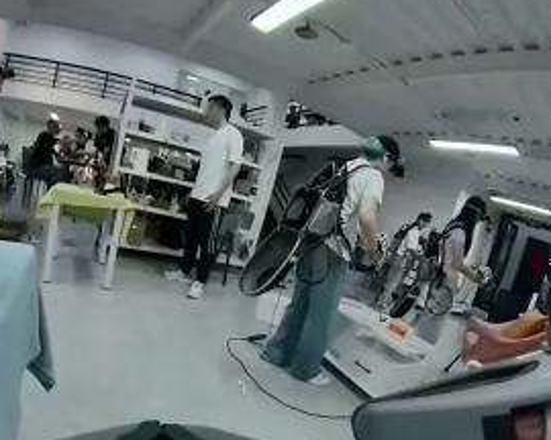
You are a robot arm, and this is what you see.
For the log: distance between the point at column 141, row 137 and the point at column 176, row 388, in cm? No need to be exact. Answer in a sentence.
The point at column 141, row 137 and the point at column 176, row 388 sit about 274 cm from each other.
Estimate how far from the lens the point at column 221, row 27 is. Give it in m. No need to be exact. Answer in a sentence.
The camera is separated from the point at column 221, row 27 by 3.41 m.
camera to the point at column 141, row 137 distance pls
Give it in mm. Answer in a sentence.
The z-distance from the camera to the point at column 141, row 137 is 3157 mm.
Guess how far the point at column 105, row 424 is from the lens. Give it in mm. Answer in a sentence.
In this image, the depth of the point at column 105, row 424 is roughly 885 mm.
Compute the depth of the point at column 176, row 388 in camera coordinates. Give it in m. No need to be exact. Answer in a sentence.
From the lens, the point at column 176, row 388 is about 1.31 m away.
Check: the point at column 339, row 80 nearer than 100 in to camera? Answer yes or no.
No
